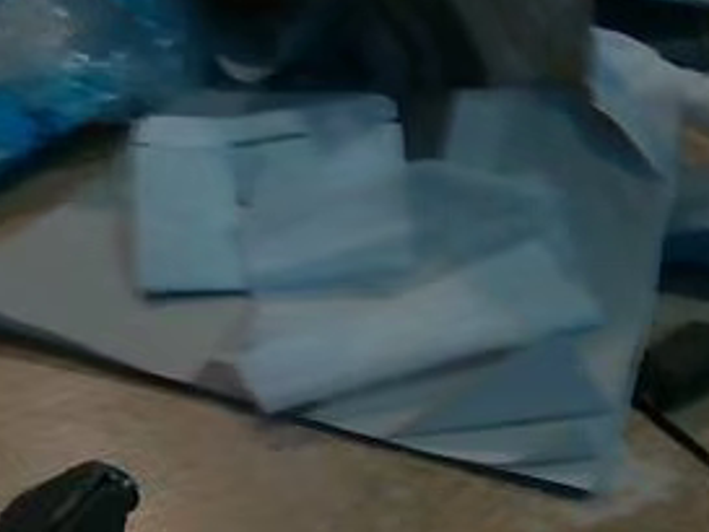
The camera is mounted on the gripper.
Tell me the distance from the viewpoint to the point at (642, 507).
0.26 m
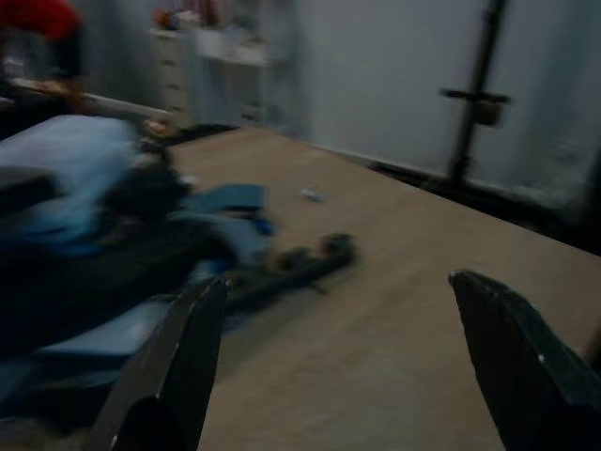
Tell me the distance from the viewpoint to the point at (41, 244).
0.32 m
